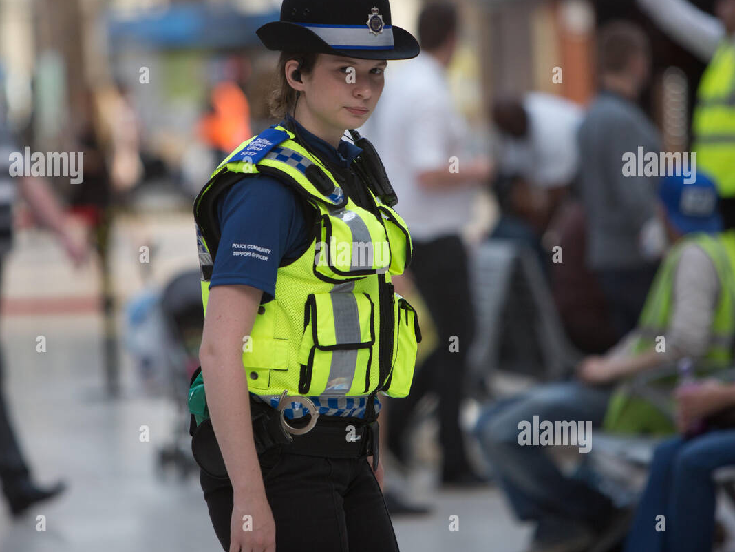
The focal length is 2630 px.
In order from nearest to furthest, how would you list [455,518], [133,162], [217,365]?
[217,365], [455,518], [133,162]

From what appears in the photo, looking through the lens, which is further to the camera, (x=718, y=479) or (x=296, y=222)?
(x=718, y=479)

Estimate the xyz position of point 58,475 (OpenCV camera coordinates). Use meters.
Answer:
(-1.63, 1.05, 13.88)

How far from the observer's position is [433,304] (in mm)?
12564

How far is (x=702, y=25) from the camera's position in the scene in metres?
14.7

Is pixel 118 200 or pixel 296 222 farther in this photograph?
pixel 118 200

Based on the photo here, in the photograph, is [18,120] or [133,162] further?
[18,120]

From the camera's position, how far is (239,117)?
39594 millimetres

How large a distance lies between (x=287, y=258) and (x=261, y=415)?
296mm

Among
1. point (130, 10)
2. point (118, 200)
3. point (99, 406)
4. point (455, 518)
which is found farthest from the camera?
point (130, 10)

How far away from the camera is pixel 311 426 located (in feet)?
15.9

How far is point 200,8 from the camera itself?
228 ft

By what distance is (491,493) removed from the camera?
41.2 ft

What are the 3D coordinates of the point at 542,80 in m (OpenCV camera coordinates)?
(3.16, -3.53, 47.57)

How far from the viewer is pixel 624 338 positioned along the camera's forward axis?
1198cm

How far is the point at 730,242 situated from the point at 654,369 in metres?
0.67

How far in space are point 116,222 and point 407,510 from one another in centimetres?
3247

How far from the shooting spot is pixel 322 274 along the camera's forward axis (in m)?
4.76

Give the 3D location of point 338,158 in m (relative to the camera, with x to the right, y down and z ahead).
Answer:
(-0.06, -0.23, 5.07)

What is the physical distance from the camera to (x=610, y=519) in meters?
10.0

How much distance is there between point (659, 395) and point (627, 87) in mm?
3790

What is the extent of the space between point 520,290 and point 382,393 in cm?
867

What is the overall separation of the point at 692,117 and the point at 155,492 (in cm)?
1537
